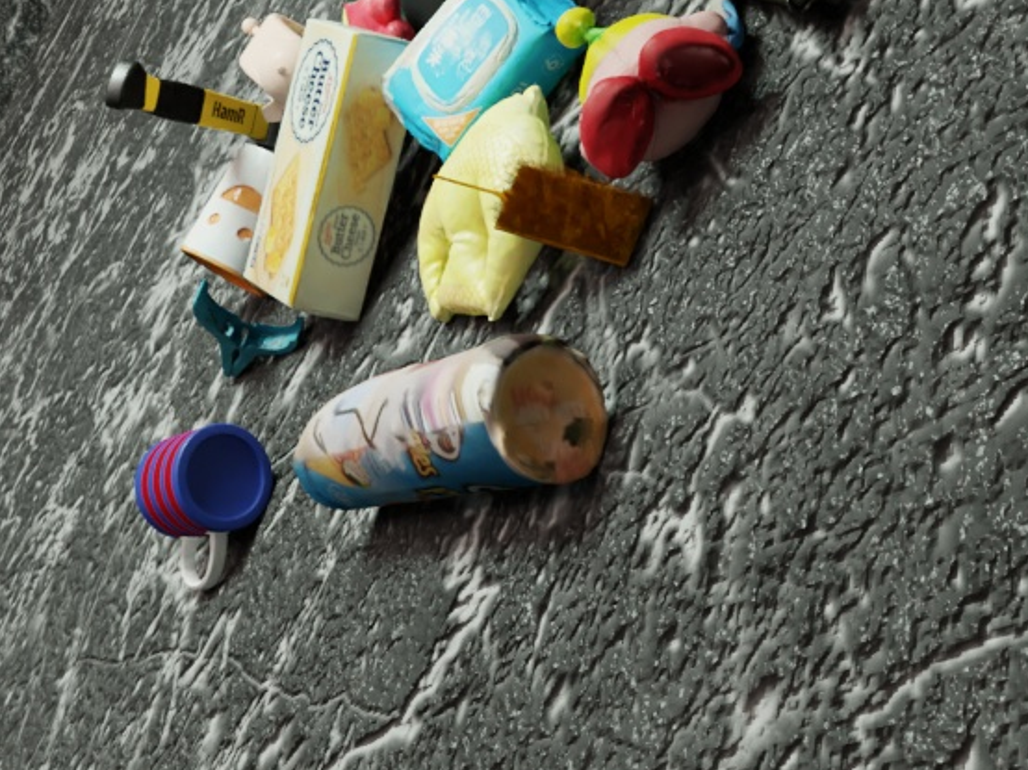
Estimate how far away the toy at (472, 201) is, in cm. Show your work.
Opposite edges: (529, 86), (456, 316)
Real size ≈ 15.2 cm
Size in the image = √((529 - 456)² + (316 - 86)²) = 241 px
Focal length ≈ 1700 px
Distance from the camera = focal length × real size / size in the image = 1700 × 15.2 / 241 = 107.2 cm
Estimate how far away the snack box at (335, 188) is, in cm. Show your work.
Opposite edges: (365, 31), (299, 313)
Real size ≈ 21.4 cm
Size in the image = √((365 - 299)² + (313 - 31)²) = 290 px
Distance from the camera = focal length × real size / size in the image = 1700 × 21.4 / 290 = 125.4 cm
